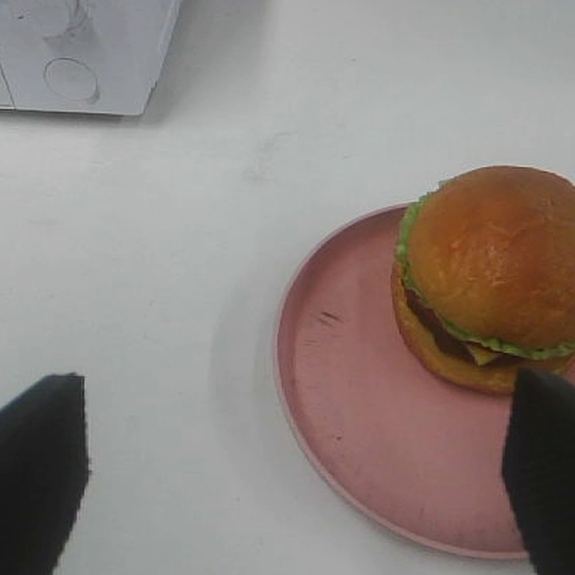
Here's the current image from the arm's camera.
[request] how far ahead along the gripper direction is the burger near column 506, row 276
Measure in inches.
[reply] 7.2 inches.
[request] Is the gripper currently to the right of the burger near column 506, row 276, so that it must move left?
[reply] Nope.
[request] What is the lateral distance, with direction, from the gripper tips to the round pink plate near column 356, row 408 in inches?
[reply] 1.4 inches to the right.
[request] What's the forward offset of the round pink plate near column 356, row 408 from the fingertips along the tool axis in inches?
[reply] 8.6 inches.
